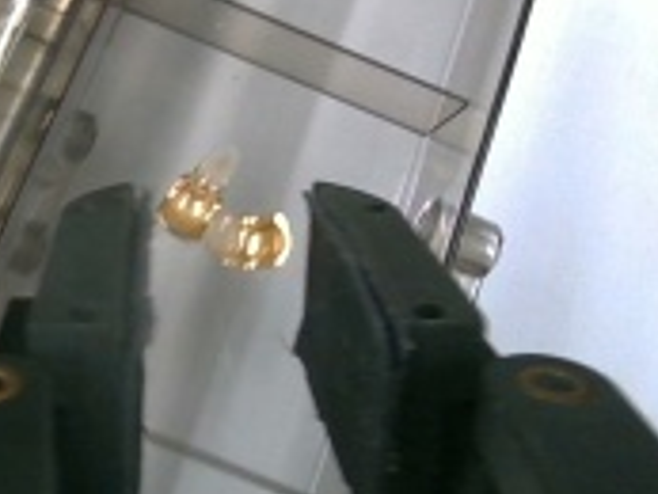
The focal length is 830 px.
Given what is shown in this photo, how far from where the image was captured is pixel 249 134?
0.618 feet

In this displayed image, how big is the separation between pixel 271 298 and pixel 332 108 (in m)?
0.047

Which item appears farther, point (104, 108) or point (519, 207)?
point (519, 207)

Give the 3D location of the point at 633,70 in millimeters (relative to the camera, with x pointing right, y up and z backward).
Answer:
(72, 43, -218)

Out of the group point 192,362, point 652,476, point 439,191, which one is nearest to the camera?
point 652,476

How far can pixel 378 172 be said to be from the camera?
196 mm

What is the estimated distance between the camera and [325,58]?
0.197 metres

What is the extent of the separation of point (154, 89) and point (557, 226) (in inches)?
3.83

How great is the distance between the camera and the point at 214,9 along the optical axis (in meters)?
0.192

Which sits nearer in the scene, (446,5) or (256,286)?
(256,286)

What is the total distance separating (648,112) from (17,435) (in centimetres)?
18.9

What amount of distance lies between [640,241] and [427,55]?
0.064 meters

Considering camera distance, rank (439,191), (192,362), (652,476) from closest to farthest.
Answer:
1. (652,476)
2. (192,362)
3. (439,191)

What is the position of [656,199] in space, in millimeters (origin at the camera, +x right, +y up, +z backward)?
(74, 11, -212)

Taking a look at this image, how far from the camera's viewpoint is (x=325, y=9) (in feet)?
0.656

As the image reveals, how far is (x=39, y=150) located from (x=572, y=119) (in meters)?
0.125

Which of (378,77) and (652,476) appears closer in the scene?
(652,476)

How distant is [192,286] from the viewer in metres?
0.177

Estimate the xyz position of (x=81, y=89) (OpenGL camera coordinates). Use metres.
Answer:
(-0.056, 0.036, -0.179)

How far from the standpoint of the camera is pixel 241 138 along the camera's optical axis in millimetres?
188

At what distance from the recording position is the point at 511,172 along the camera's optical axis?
204 mm

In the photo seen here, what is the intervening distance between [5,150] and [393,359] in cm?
12.3

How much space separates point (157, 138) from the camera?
18.2cm
